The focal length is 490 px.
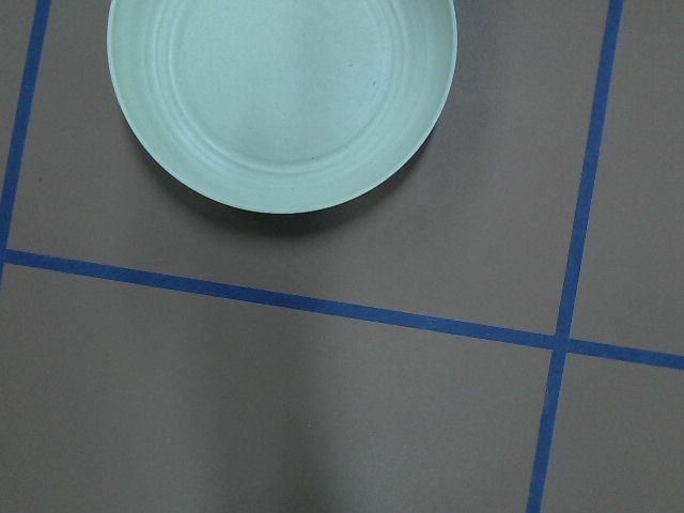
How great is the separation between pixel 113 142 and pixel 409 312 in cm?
23.6

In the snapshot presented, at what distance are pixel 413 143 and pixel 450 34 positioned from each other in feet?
0.245

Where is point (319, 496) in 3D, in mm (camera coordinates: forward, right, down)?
(348, -16, 171)

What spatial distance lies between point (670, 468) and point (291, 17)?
1.371 ft

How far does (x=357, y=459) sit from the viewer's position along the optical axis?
0.348 m

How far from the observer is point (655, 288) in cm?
35.1

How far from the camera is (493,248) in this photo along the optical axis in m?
0.347

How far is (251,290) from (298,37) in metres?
0.176

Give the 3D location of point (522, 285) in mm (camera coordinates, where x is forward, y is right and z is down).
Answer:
(348, 127, 22)

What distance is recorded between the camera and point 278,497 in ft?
1.138

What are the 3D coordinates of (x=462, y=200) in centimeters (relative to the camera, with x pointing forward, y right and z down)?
(34.6, 8.4, -3.8)

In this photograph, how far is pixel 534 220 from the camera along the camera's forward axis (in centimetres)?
34.8

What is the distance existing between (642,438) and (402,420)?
17.5cm

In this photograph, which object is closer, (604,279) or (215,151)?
(215,151)

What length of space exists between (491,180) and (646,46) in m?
0.146

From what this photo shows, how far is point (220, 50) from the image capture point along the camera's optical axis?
33.5 cm

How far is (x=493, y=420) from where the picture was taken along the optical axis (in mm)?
350

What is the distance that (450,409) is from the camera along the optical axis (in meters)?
0.349

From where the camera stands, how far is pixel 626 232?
0.350 metres
